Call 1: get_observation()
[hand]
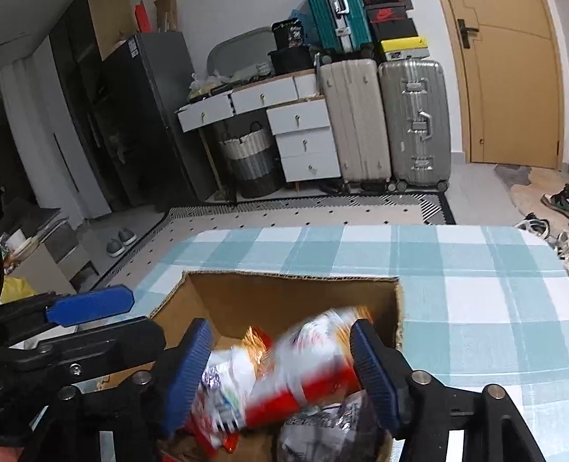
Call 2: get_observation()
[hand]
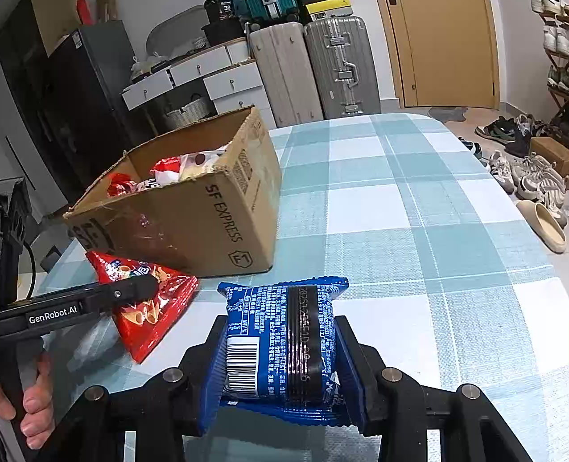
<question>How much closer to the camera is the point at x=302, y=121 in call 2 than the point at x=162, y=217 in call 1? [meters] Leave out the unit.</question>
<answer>0.54</answer>
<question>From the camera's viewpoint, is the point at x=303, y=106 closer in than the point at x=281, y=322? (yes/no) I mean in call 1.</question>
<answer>No</answer>
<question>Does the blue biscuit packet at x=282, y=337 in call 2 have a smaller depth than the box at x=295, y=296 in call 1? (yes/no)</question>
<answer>Yes</answer>
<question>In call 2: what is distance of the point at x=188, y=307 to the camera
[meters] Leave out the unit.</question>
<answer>0.24</answer>
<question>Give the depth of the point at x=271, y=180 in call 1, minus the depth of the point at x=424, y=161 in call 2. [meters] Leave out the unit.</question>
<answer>1.80</answer>
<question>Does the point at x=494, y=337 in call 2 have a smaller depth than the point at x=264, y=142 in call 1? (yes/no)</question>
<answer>Yes</answer>
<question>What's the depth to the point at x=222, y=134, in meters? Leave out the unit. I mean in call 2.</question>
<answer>0.33</answer>
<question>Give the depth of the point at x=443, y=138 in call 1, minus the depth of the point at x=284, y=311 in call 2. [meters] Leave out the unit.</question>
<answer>1.29</answer>
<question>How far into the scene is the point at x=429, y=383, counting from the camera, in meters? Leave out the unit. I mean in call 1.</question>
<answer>0.07</answer>
